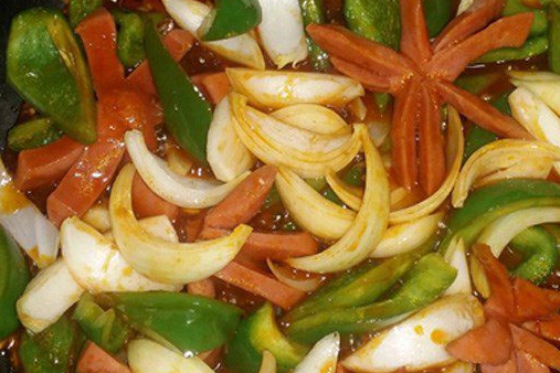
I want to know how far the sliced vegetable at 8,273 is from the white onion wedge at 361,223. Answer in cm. 11.3 cm
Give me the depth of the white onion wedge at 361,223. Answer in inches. 16.1 in
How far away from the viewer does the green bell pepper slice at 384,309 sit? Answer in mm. 404 mm
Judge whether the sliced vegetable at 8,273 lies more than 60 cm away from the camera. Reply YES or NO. NO
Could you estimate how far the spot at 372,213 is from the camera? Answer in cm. 41.0 cm
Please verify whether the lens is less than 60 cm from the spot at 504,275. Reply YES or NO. YES
